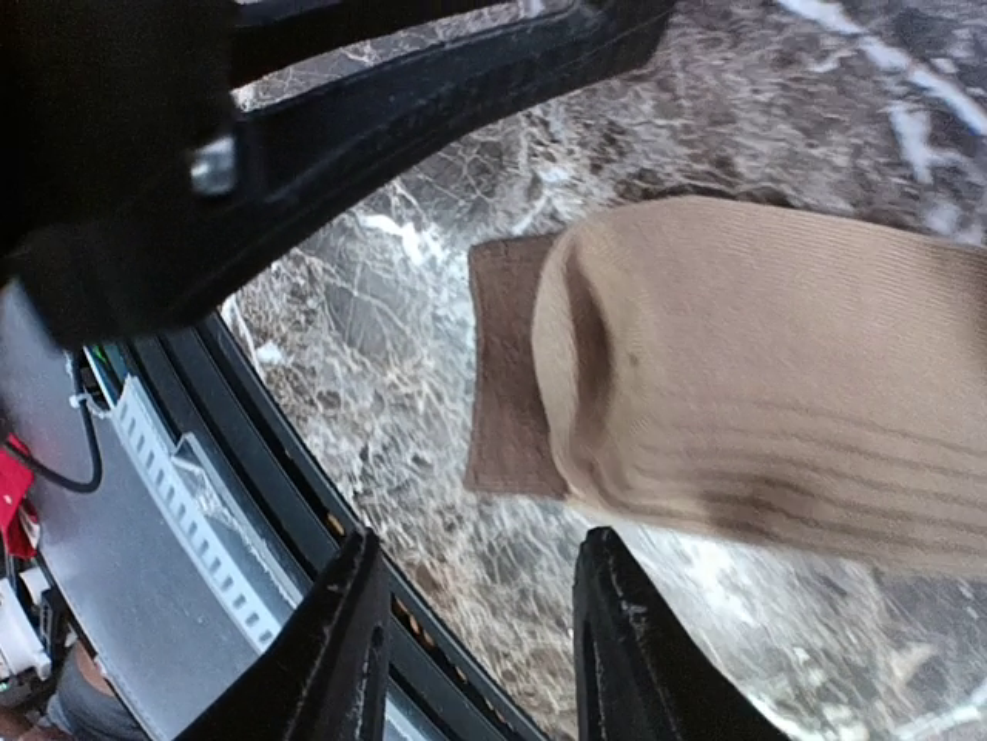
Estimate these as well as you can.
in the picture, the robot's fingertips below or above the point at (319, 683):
above
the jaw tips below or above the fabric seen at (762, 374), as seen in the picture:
below
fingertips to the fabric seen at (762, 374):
7.3 centimeters
